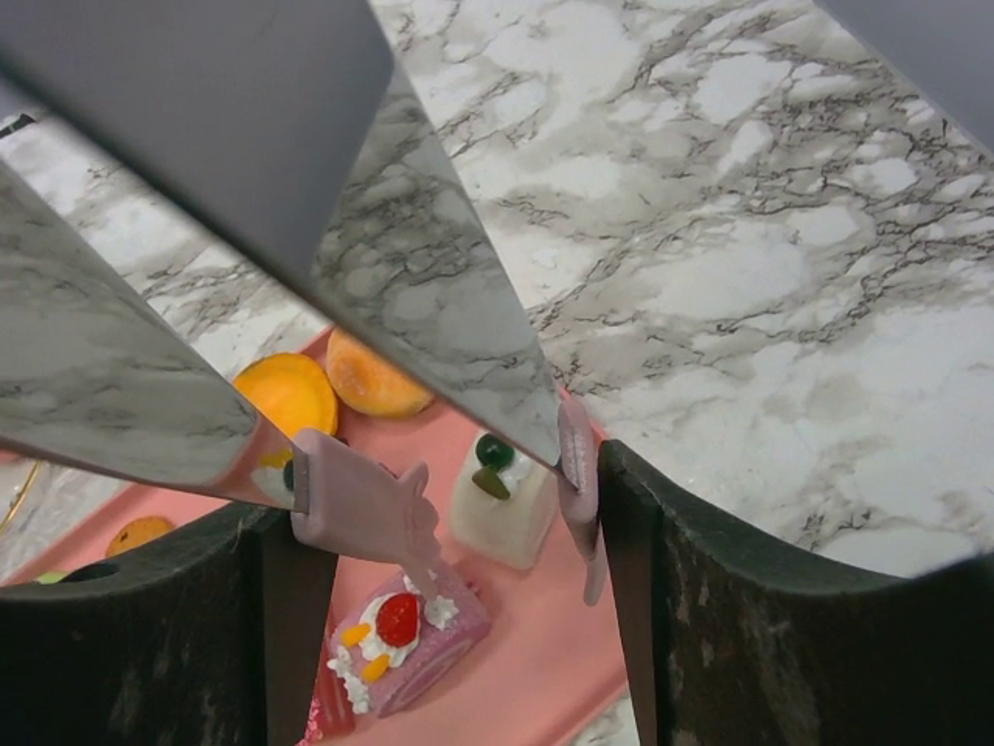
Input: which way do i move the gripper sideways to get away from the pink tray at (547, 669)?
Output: left
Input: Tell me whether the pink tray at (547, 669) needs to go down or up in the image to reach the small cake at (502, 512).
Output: up
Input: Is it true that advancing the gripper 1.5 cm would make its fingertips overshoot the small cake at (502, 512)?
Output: no
